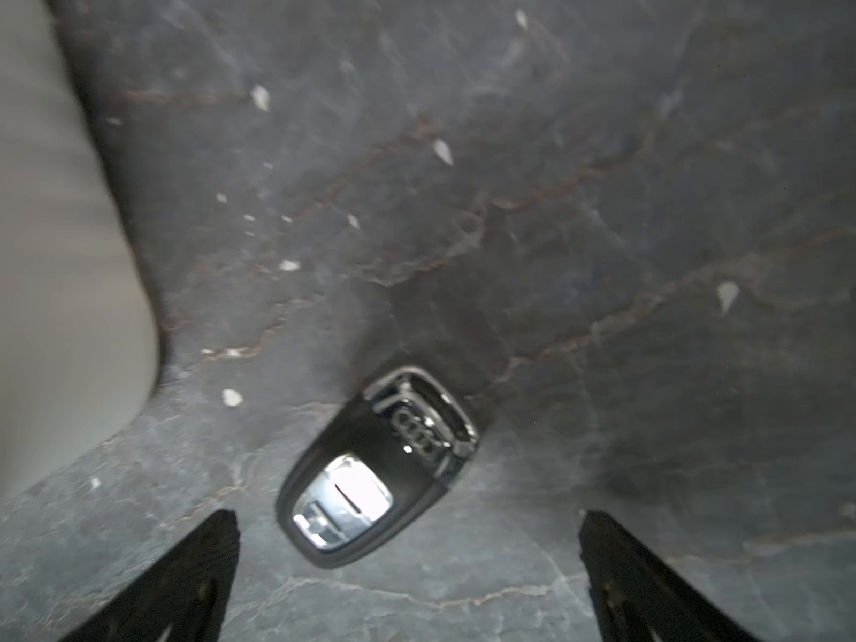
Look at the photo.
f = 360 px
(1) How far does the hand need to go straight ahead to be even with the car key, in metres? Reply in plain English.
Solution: The axial distance from the jaws to the car key is 0.017 meters.
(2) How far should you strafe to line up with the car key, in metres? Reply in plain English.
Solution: The arm's lateral step to align the jaws with the car key is 0.007 meters left.
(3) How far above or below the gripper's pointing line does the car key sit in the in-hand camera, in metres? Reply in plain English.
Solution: Relative to where the jaws point in the wrist view, the car key is 0.008 meters up.
